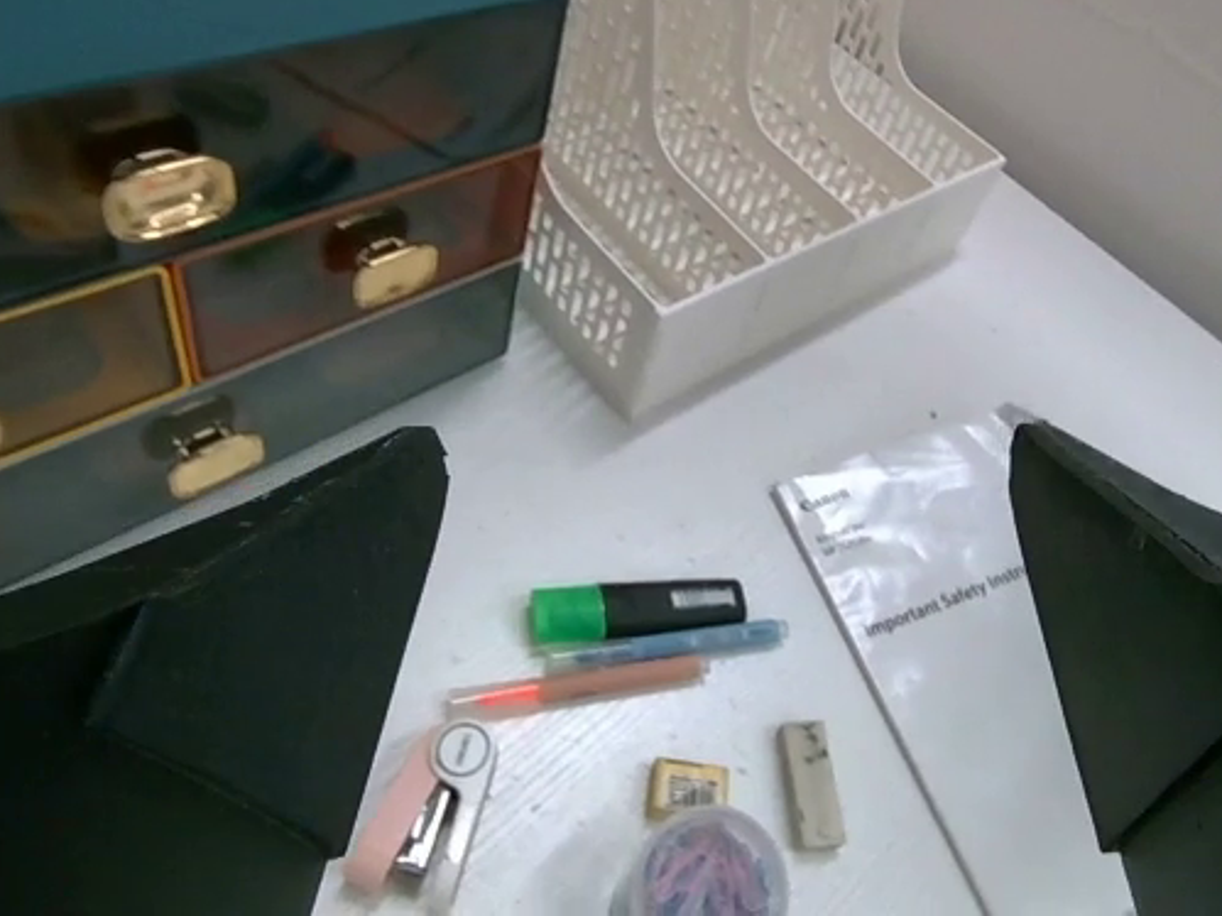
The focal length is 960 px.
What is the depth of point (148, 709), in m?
0.08
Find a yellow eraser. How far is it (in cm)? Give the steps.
Location: (682, 782)
Edges: (650, 789), (728, 789)
Size in the image = 728 - 650 = 78 px
Physical size ~ 3.4 cm
Depth = focal length * physical size / size in the image = 960 * 3.4 / 78 = 41.8 cm
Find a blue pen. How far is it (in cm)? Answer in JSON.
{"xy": [753, 635], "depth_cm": 47.3}
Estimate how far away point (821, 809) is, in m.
0.42
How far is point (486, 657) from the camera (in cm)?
43.5
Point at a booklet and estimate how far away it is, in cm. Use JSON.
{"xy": [904, 530], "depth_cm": 55.2}
